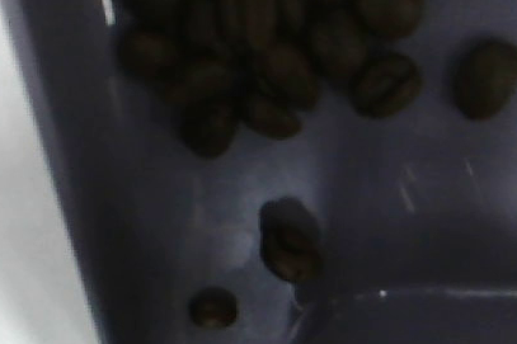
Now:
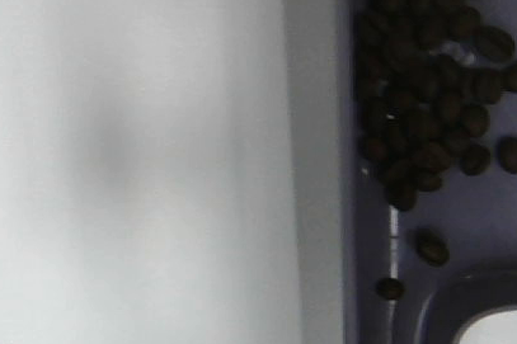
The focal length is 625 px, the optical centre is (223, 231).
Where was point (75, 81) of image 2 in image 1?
out of view
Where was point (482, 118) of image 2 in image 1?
moved
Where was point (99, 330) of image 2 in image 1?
out of view
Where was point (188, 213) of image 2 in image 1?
out of view
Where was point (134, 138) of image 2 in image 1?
out of view
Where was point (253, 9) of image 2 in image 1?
out of view
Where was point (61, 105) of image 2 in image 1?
out of view
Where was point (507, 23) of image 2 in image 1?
out of view
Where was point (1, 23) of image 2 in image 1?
out of view
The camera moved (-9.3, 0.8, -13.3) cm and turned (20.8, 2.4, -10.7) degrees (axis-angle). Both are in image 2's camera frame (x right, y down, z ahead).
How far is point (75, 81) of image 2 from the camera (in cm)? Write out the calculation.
In image 1: out of view, so can't triangulate
Estimated depth ≈ 21.1 cm
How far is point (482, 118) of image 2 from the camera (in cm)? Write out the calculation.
In image 1: it moved, so can't triangulate
Estimated depth ≈ 21.6 cm
